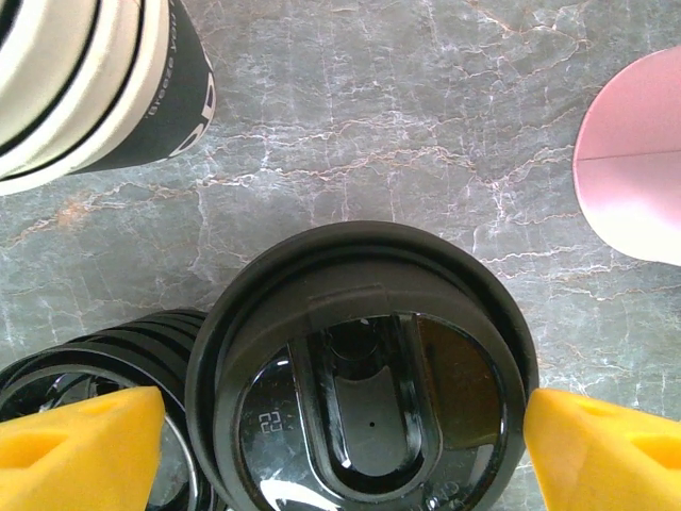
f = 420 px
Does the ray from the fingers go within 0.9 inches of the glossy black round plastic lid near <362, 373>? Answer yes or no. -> yes
